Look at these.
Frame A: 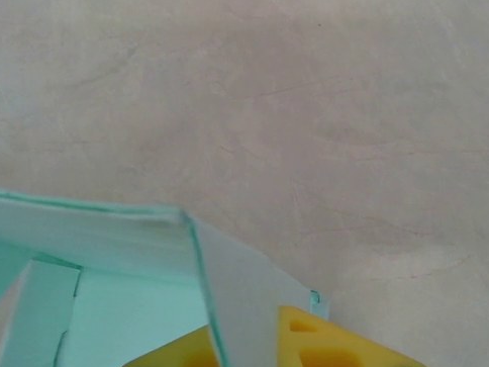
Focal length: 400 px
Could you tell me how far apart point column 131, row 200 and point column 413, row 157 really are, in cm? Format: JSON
{"answer_cm": 17.6}

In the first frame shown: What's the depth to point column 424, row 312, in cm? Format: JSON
{"answer_cm": 19.8}

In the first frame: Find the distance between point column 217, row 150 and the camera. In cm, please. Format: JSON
{"answer_cm": 25.7}

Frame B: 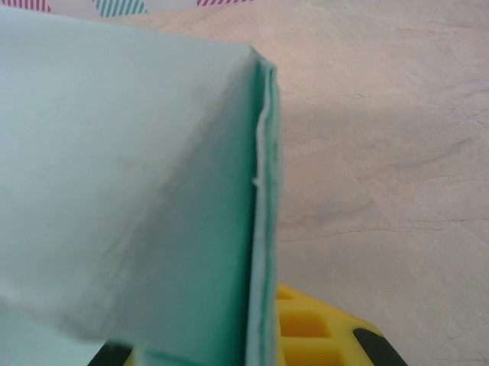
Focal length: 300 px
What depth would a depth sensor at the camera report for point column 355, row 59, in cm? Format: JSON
{"answer_cm": 30.9}

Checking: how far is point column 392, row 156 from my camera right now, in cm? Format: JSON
{"answer_cm": 23.9}

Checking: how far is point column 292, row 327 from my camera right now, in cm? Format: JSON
{"answer_cm": 7.1}

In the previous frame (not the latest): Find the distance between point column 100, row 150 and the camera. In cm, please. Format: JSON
{"answer_cm": 27.7}

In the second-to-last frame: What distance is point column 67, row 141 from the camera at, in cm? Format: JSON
{"answer_cm": 28.6}

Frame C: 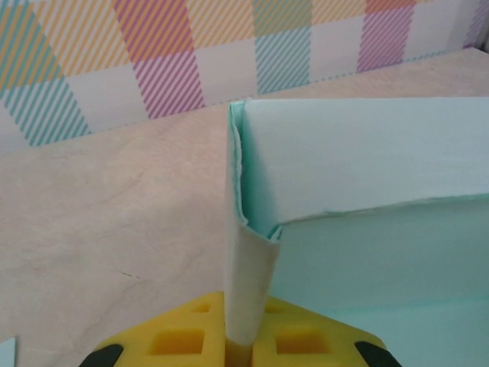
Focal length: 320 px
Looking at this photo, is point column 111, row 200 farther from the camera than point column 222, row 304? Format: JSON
{"answer": true}

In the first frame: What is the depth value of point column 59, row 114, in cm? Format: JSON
{"answer_cm": 29.6}

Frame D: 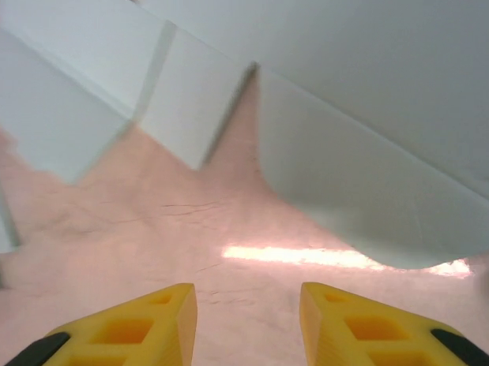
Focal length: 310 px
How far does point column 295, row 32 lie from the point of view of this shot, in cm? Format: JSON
{"answer_cm": 10.2}

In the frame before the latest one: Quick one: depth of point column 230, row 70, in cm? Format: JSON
{"answer_cm": 47.9}

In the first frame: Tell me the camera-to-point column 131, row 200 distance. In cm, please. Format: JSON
{"answer_cm": 25.8}

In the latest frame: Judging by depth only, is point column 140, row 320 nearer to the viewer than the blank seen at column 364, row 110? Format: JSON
{"answer": true}

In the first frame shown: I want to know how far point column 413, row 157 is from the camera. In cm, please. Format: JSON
{"answer_cm": 22.7}

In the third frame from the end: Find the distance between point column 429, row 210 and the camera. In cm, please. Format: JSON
{"answer_cm": 21.1}

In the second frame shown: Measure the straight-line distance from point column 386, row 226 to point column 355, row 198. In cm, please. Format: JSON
{"answer_cm": 3.1}

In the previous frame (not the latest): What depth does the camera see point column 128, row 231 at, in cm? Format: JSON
{"answer_cm": 31.8}

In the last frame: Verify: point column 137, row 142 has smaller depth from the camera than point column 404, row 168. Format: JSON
{"answer": false}

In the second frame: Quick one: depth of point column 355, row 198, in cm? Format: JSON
{"answer_cm": 22.7}

